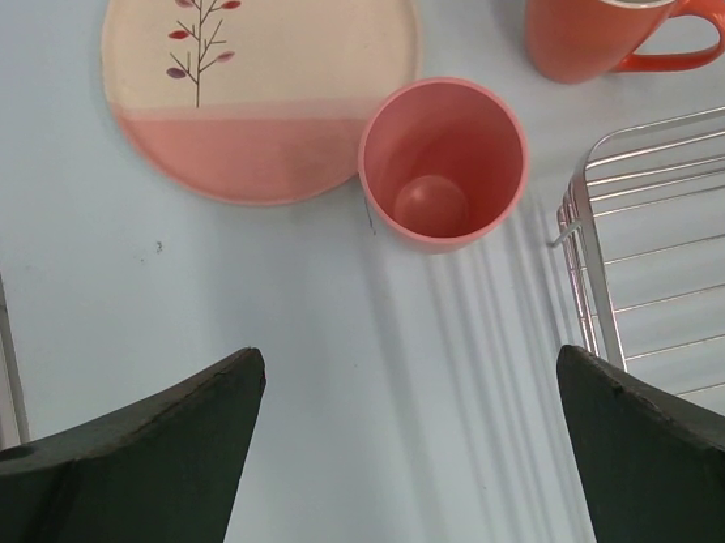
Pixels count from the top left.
Q1. If the gripper swept sideways toward the orange mug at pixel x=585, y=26, which of its sides, left or right, would the gripper reach first, as seen from the camera?
A1. Left

Q2. Imagine wiping the image blank with a sideways stroke beginning at the left border. Does the plate at pixel x=246, y=86 vanish ahead of the centre point?
A2. Yes

Q3. If the gripper was sweeping rightward in the camera view to line up with the orange mug and stopped now, which describes its error, stopped short or overshot?
A3. Stopped short

Q4. In a selfie-style mirrored version of this photo, is the plate at pixel x=246, y=86 on the right side?
A4. Yes

